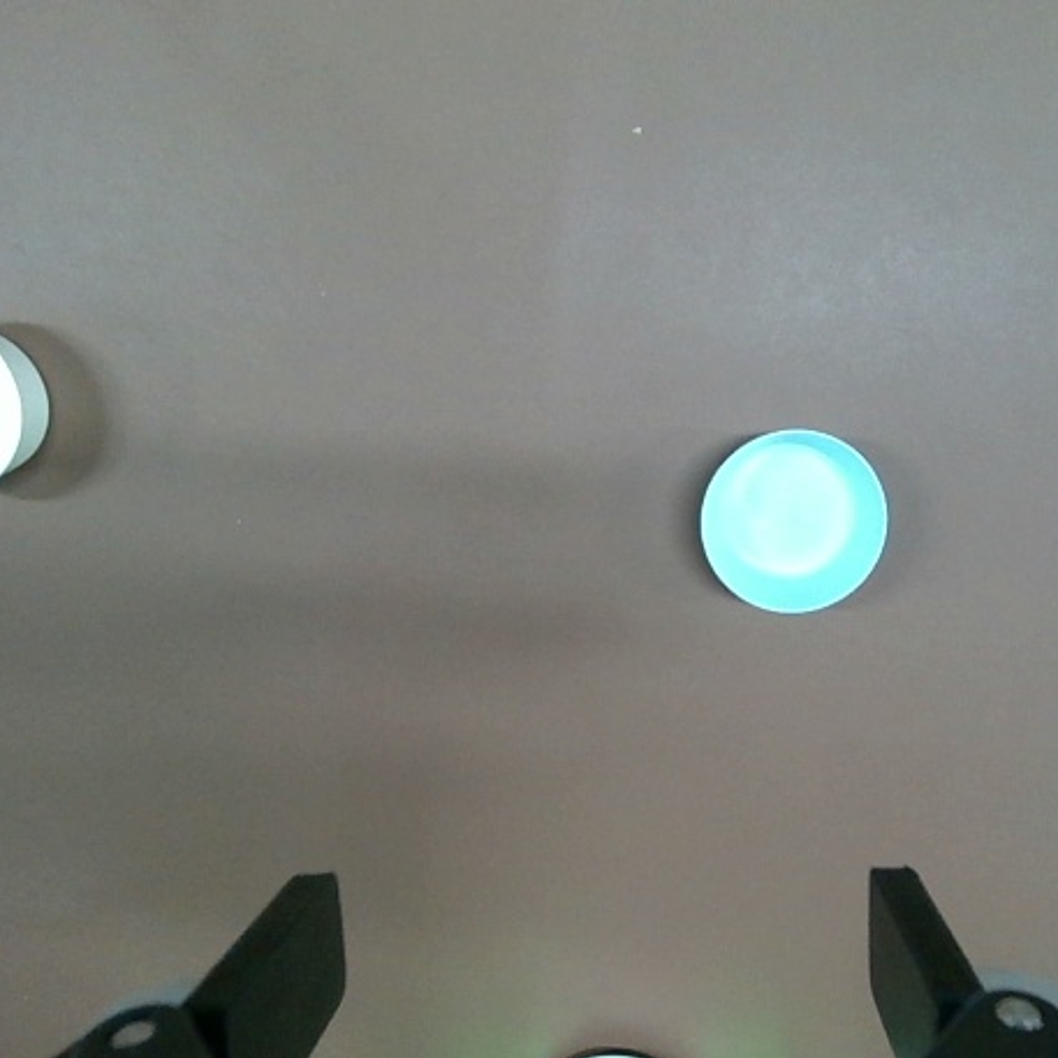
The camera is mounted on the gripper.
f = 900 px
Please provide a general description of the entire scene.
The scene shows a plain grey-brown surface viewed from above, with a light blue round bowl on the right and a white rounded object partly visible at the left edge. Two black gripper fingers extend into view from the bottom corners. A small portion of another dark-rimmed object is visible at the bottom edge.

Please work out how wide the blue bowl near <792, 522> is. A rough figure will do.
About 123 mm

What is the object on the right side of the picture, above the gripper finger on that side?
It is a light blue round bowl.

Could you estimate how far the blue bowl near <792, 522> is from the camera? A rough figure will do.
About 611 mm

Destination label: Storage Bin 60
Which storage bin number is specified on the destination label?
The destination label specifies storage bin 60.

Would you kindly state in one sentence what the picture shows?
The picture shows a light blue bowl and a partly visible white object on a grey-brown surface, with two black gripper fingers at the bottom.

